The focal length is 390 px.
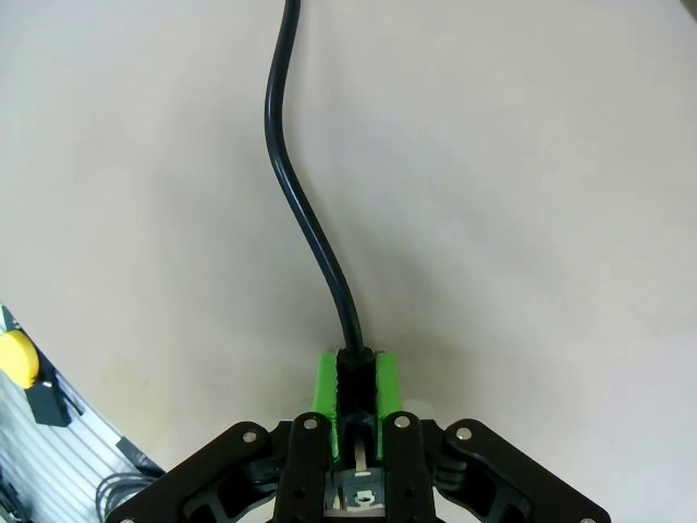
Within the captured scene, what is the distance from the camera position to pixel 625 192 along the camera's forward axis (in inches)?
5.85

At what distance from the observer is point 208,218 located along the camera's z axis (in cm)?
16.2

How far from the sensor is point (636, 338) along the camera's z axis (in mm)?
159

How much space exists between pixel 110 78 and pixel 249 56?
7.6 centimetres

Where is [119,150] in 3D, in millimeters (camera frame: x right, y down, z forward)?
(-109, -57, 159)

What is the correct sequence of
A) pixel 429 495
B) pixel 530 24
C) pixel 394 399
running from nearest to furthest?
1. pixel 429 495
2. pixel 394 399
3. pixel 530 24

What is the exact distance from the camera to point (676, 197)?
14.6 centimetres

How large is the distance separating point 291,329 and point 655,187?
186mm

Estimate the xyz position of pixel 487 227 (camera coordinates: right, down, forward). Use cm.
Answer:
(5.7, -1.8, 15.6)

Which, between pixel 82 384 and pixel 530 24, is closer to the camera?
pixel 530 24

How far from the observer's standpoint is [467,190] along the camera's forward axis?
0.154 metres

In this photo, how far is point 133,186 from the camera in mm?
161

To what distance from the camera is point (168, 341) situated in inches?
6.77

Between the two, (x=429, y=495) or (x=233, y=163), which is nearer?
(x=429, y=495)

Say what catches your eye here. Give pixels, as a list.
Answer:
- cable (296,196)

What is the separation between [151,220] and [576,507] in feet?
0.612

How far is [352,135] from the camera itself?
15.3cm

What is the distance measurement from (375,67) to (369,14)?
0.084ft
